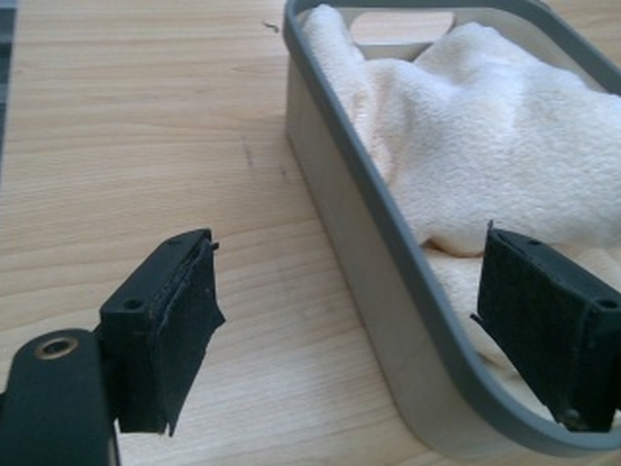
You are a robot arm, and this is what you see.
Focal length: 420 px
| which farther the grey tray at (398,241) vs the surface at (290,399) | surface at (290,399) |
| distance between the grey tray at (398,241) and the cream towel at (515,146) (cm) | 6.8 |
| 3D distance between the surface at (292,208) and the surface at (10,298) (cm) | 15.8 |
| depth at the cream towel at (515,146) (cm) | 17.5 |
